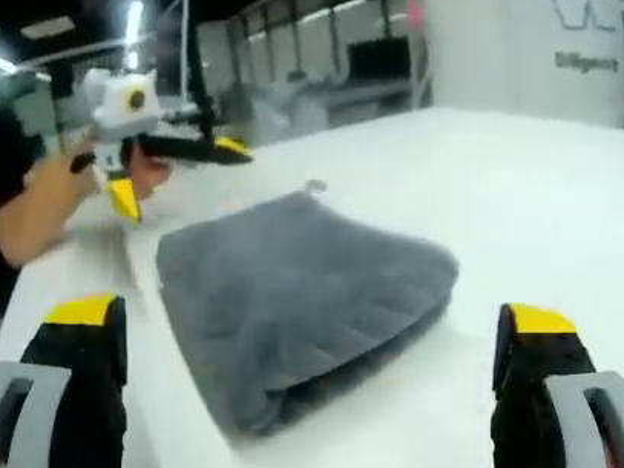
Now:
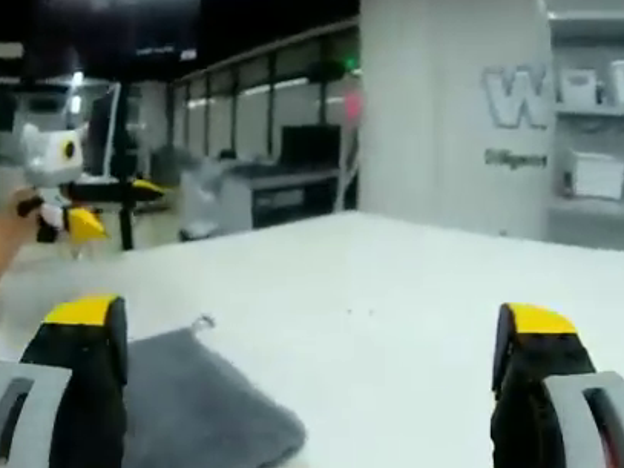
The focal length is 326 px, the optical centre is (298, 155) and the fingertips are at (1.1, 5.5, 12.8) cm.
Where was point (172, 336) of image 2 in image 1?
[283, 200]
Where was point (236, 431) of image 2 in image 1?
[375, 279]
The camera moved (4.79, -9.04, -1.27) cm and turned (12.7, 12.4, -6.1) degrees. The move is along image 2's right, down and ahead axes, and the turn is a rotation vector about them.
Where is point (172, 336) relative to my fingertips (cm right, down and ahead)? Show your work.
Same point in image 1: (283, 200)
Lens distortion: too large to triangulate
Depth ≈ 28.5 cm
Right of the camera ≈ -13.3 cm
Down from the camera ≈ 19.0 cm
From the fingertips = (right, down, depth) - fingertips = (-13.3, 19.0, 28.5) - (1.1, 5.5, 12.8) = (-14.4, 13.5, 15.7) cm
Between the fingers? no
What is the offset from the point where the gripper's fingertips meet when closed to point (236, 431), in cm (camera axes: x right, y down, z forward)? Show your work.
Same point in image 1: (375, 279)
Lens distortion: too large to triangulate
Depth ≈ 16.9 cm
Right of the camera ≈ -4.5 cm
Down from the camera ≈ 20.0 cm
From the fingertips = (right, down, depth) - fingertips = (-4.5, 20.0, 16.9) - (1.1, 5.5, 12.8) = (-5.6, 14.5, 4.1) cm
Between the fingers? no
